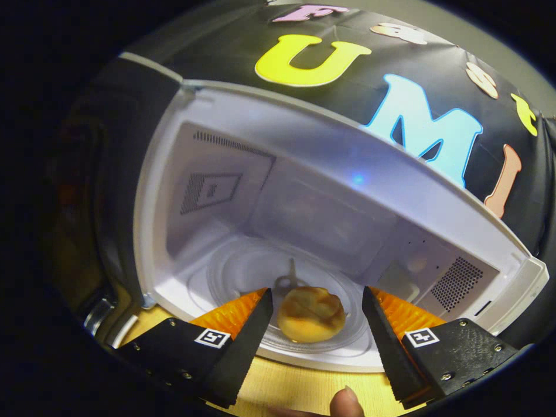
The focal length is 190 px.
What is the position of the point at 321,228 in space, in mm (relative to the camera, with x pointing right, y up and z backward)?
(73, -39, -318)

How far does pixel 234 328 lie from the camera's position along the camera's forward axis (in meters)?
0.086

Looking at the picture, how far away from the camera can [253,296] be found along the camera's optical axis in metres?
0.131

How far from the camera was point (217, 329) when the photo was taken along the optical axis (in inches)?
3.28

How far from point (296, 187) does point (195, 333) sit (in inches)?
10.87

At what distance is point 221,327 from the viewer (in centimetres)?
8.6

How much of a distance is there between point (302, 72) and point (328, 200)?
1.295 feet

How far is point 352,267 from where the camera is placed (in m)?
0.318

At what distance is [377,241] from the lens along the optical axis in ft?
0.966

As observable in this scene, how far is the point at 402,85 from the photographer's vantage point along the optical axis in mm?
321

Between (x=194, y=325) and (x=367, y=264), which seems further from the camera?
(x=367, y=264)

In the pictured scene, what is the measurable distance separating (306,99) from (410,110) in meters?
0.265

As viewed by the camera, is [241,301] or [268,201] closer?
[241,301]

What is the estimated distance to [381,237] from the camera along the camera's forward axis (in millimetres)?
291

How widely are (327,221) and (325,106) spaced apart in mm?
317

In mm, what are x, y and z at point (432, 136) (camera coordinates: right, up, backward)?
(359, 214, -323)

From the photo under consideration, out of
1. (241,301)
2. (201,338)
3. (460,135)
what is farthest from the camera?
(460,135)

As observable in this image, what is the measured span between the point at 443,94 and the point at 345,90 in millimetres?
297

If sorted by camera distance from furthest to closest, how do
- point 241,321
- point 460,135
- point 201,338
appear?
point 460,135 > point 241,321 > point 201,338

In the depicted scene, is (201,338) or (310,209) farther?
(310,209)

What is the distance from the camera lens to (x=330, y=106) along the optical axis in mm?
388

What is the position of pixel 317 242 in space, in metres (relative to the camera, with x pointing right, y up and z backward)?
(0.067, -0.068, -0.325)

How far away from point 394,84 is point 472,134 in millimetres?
276
